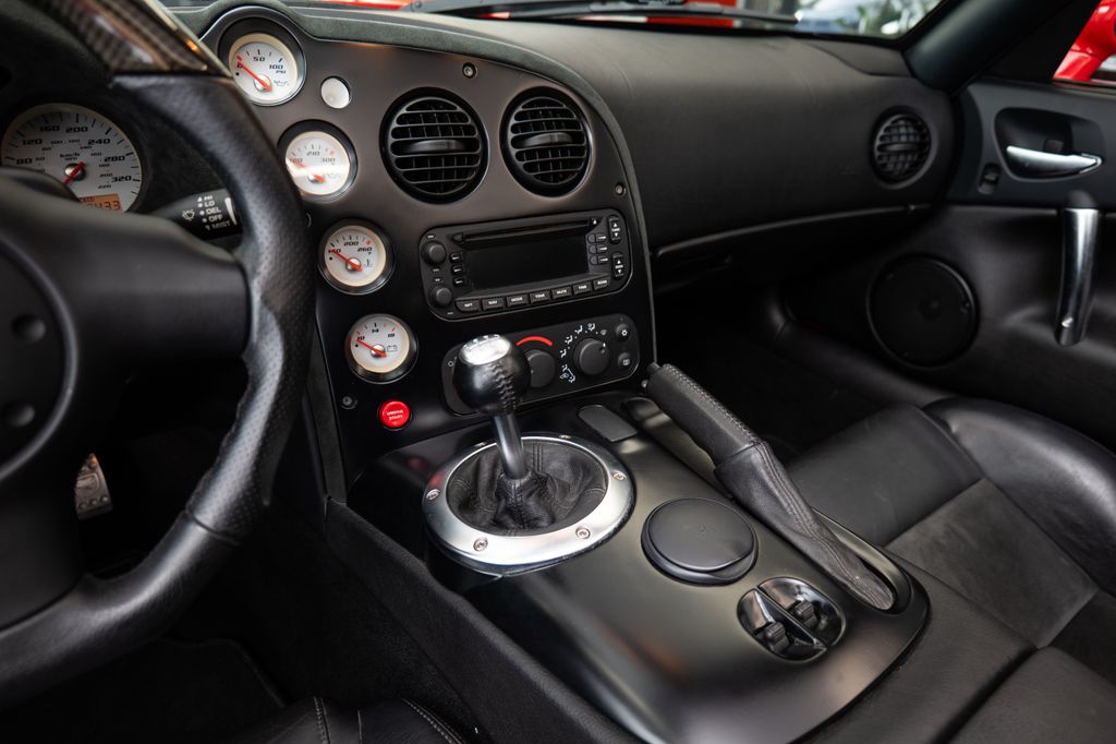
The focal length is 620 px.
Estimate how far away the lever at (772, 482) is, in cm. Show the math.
Opposite edges: (648, 366), (891, 609)
Physical size ~ 22.6 cm
Apparent size = sqrt((891 - 648)**2 + (609 - 366)**2) = 344 px
Distance = focal length * physical size / apparent size = 620 * 22.6 / 344 = 40.7 cm
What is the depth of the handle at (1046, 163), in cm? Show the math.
Opposite edges: (1003, 153), (1102, 164)
Physical size ~ 11.1 cm
Apparent size = sqrt((1102 - 1003)**2 + (164 - 153)**2) = 100 px
Distance = focal length * physical size / apparent size = 620 * 11.1 / 100 = 68.8 cm
